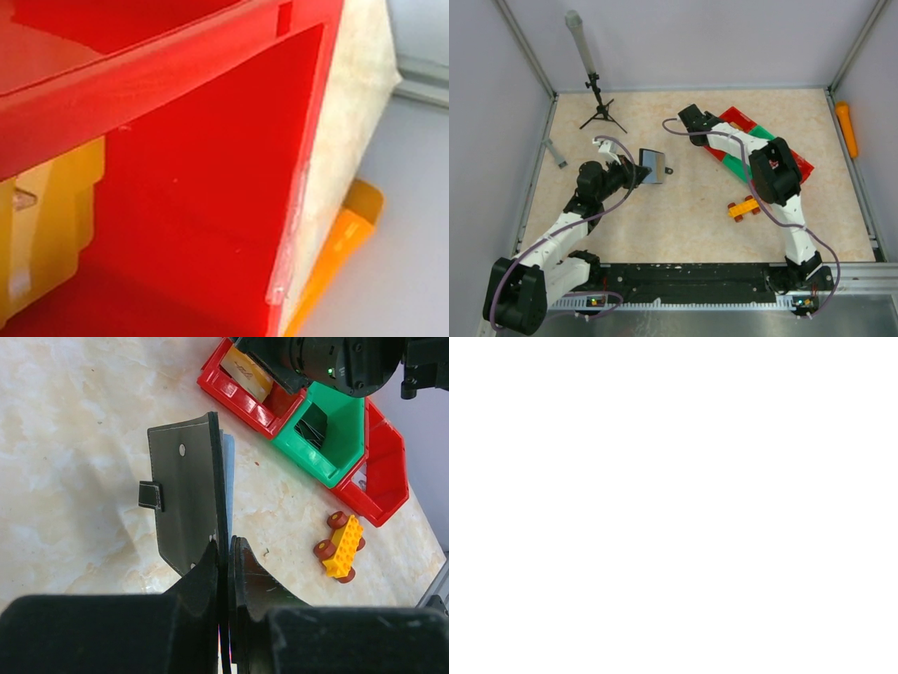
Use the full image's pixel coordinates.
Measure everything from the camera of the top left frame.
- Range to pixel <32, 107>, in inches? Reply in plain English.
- The estimated depth of pixel <32, 107> from the camera is 3.5 inches.
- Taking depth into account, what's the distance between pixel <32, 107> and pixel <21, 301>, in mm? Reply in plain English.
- The straight-line distance between pixel <32, 107> and pixel <21, 301> is 133 millimetres.
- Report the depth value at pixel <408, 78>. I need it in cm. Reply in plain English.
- The depth of pixel <408, 78> is 63.8 centimetres.
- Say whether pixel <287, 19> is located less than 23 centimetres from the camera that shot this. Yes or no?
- yes
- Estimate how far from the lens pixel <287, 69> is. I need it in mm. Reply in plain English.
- The estimated depth of pixel <287, 69> from the camera is 186 millimetres.
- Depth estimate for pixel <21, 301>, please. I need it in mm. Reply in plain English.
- Pixel <21, 301> has a depth from the camera of 207 millimetres.
